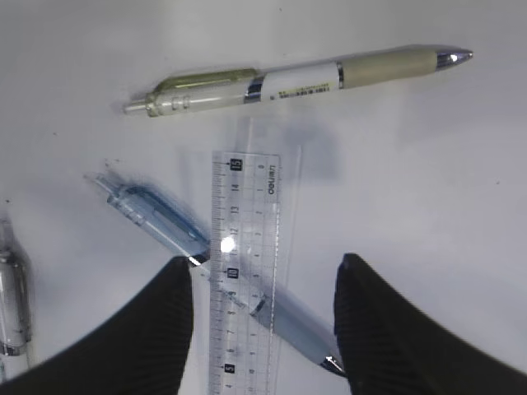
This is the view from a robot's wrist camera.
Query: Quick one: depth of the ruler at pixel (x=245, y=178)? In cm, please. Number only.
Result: 16.9
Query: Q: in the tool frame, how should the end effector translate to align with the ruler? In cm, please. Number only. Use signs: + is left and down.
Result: +0.5, -0.4
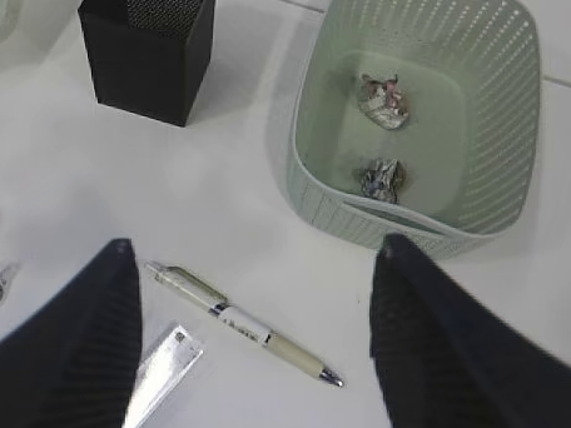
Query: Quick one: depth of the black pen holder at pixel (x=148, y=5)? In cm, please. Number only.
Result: 47.4
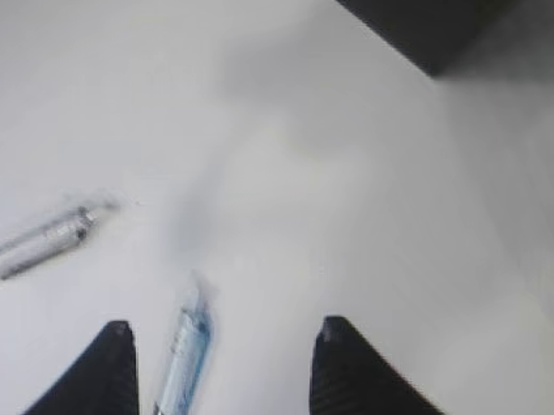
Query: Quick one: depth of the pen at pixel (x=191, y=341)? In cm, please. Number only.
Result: 27.3
